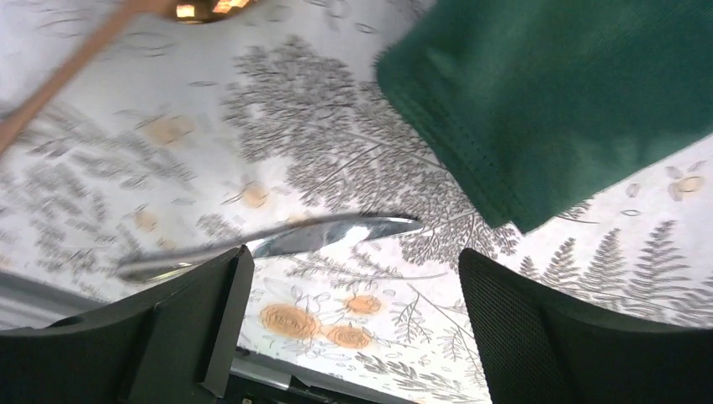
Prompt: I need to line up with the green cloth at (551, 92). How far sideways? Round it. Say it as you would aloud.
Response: right by two inches

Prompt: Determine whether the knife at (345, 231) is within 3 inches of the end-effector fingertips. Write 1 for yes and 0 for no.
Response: 1

